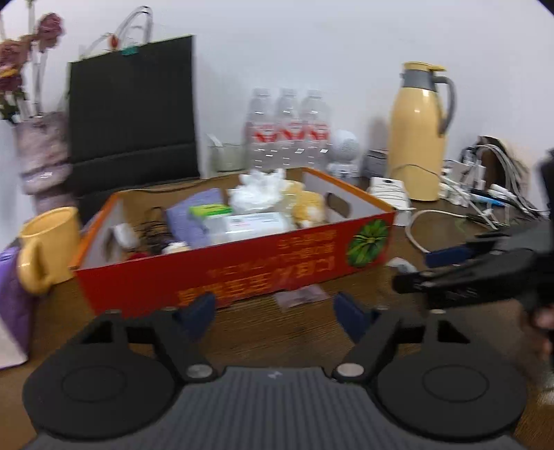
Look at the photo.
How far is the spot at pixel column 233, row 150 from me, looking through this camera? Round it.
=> Close to 0.55 meters.
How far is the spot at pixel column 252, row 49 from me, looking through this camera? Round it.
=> Close to 0.47 meters.
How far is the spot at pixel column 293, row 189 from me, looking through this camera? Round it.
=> Close to 0.38 meters.
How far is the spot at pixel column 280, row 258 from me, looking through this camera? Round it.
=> Close to 0.23 meters.
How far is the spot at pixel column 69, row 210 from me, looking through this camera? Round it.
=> Close to 0.28 meters.
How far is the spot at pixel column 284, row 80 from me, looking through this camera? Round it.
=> Close to 0.52 meters.
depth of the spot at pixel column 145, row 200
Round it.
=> Somewhere near 0.37 meters.
